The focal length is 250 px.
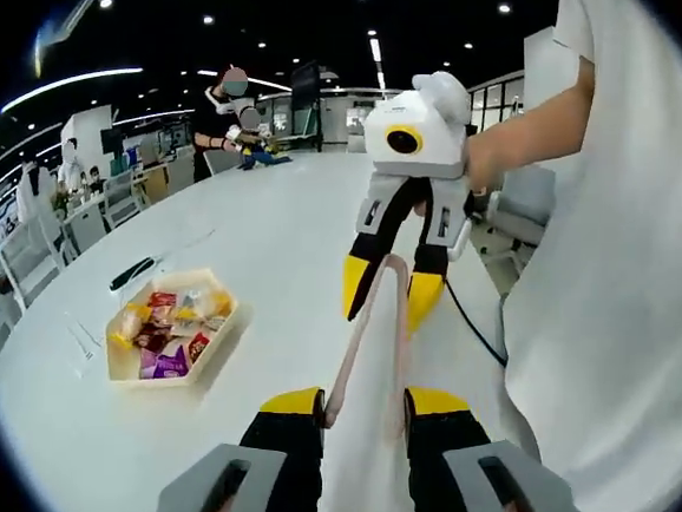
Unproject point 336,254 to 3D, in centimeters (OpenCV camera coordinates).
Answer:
(-0.7, -0.3, 43.6)

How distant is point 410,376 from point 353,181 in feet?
2.663

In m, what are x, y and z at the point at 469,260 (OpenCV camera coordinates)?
(0.236, 0.005, 0.418)

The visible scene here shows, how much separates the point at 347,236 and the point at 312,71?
1818 millimetres

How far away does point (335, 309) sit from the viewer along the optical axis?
31.4 centimetres

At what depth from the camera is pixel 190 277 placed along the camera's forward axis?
1.098 ft

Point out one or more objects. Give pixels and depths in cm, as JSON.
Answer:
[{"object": "pale hexagonal tray", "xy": [171, 325], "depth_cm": 25.1}, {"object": "white table", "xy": [271, 237], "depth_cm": 50.1}]

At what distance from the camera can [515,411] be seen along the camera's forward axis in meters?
0.165

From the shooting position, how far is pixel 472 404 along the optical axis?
18.4 centimetres

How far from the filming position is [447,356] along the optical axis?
238 millimetres

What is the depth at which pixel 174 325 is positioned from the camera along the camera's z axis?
0.823 ft

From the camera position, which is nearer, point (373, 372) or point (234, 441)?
point (234, 441)

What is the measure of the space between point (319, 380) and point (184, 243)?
1.534 ft

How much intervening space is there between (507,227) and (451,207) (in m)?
1.824

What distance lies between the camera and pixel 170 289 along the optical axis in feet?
1.065

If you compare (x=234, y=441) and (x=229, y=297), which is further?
(x=229, y=297)

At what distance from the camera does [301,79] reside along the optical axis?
173.3 centimetres

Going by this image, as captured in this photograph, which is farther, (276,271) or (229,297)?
(276,271)
